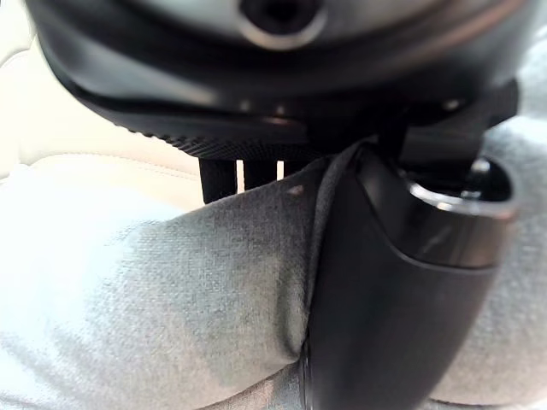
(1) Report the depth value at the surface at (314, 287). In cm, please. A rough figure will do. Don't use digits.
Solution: seven centimetres
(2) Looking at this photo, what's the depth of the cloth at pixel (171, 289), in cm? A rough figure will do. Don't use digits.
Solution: seven centimetres
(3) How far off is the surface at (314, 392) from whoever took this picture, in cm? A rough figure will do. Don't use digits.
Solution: seven centimetres
